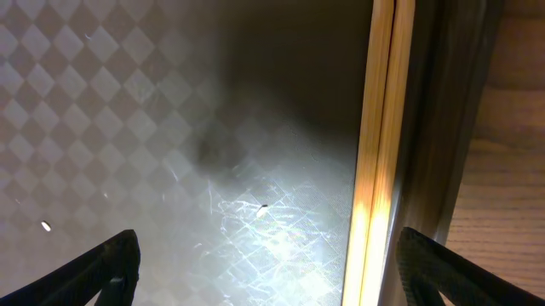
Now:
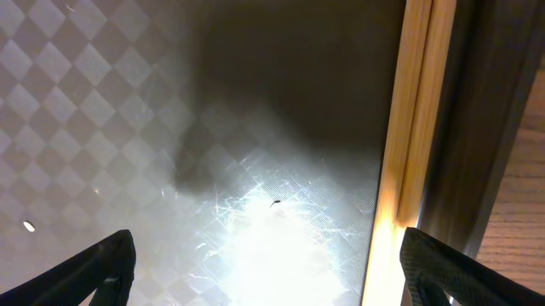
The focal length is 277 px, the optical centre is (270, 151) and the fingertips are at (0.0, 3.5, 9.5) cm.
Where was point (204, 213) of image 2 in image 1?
[200, 216]
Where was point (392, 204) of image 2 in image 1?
[366, 208]
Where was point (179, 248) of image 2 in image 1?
[177, 248]
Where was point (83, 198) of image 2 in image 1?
[94, 201]
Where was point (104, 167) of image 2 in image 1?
[112, 174]
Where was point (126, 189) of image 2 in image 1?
[131, 193]
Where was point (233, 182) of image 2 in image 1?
[225, 187]
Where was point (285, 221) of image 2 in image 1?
[272, 224]
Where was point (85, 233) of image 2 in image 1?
[94, 233]
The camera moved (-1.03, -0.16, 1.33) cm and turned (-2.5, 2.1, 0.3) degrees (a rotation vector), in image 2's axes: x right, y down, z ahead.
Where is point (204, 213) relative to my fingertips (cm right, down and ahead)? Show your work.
Same point in image 1: (200, 216)
Lens distortion: small
Corrected for the turn = (200, 216) rotated by (2.5, -2.1, -0.3) degrees = (190, 204)
Parallax in x = 190 - 204 = -14 px
Pixels from centre = 190 - 270 = -80 px
Depth = (focal length * move right - pixels from centre * move ahead) / parallax = (277 * (-1.03) - (-80) * 1.33) / (-14) = (-285.31 - (-106.4)) / (-14) = -178.91 / (-14) = 12.8 cm
Right of the camera = (x - centre x) * depth / focal length = (204 - 270) * 12.8 / 277 = -3.0 cm
Down from the camera = (y - centre y) * depth / focal length = (213 - 151) * 12.8 / 277 = 2.9 cm
Offset = (right, down, depth) - fingertips = (-3.0, 2.9, 12.8) - (0.0, 3.5, 9.5) = (-3.0, -0.6, 3.3) cm
If I closed now, would that point be between the fingertips? no
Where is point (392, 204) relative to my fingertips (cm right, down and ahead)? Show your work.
Same point in image 1: (366, 208)
Lens distortion: small
Corrected for the turn = (366, 208) rotated by (2.5, -2.1, -0.3) degrees = (354, 194)
Parallax in x = 354 - 392 = -38 px
Pixels from centre = 354 - 270 = 84 px
Depth = (focal length * move right - pixels from centre * move ahead) / parallax = (277 * (-1.03) - 84 * 1.33) / (-38) = (-285.31 - 111.72) / (-38) = -397.03 / (-38) = 10.4 cm
Right of the camera = (x - centre x) * depth / focal length = (392 - 270) * 10.4 / 277 = 4.6 cm
Down from the camera = (y - centre y) * depth / focal length = (204 - 151) * 10.4 / 277 = 2.0 cm
Offset = (right, down, depth) - fingertips = (4.6, 2.0, 10.4) - (0.0, 3.5, 9.5) = (4.6, -1.5, 0.9) cm
If I closed now, would that point be between the fingertips? maybe
